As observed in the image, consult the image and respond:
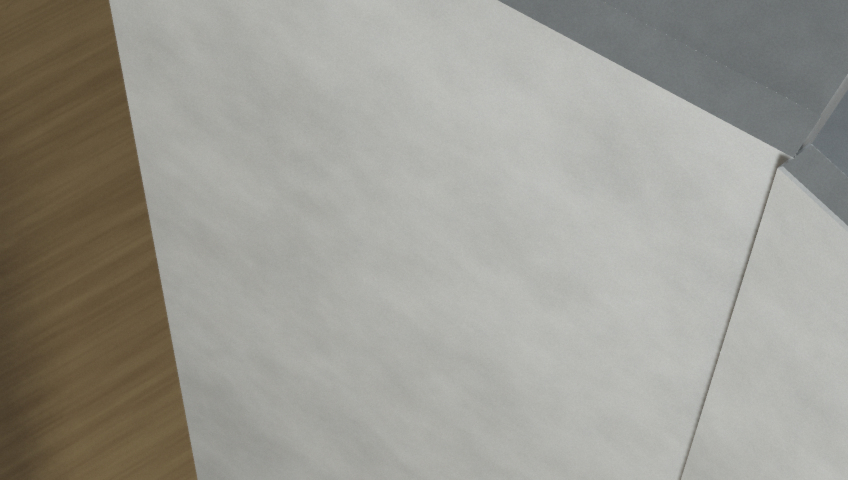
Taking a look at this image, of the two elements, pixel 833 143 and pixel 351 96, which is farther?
pixel 833 143

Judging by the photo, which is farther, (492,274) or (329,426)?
(329,426)

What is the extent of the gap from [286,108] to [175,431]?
56.8cm

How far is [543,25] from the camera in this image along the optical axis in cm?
65.5

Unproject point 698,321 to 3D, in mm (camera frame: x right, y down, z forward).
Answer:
(96, 29, 740)

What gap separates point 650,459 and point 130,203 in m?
0.642

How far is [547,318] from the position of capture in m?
0.805

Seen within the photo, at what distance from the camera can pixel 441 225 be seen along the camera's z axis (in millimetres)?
797

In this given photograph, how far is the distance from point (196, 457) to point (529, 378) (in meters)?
0.375

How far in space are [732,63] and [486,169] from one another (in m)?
0.123

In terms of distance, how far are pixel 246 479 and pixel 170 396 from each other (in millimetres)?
193

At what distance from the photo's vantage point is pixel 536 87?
2.247ft

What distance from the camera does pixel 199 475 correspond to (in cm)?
120.5

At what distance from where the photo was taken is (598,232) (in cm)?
73.3

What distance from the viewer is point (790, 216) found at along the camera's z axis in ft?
2.110

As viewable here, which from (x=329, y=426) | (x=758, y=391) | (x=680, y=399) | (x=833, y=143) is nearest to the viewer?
(x=758, y=391)

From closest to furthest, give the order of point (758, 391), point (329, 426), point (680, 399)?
point (758, 391) < point (680, 399) < point (329, 426)

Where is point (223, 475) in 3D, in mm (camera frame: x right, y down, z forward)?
(-112, 131, 1179)

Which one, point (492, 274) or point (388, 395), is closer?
point (492, 274)

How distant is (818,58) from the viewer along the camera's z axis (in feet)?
2.136

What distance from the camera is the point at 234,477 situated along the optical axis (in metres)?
1.171

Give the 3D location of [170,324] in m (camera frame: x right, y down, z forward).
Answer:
(-0.125, 0.042, 1.045)

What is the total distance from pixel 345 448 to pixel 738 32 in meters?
0.437
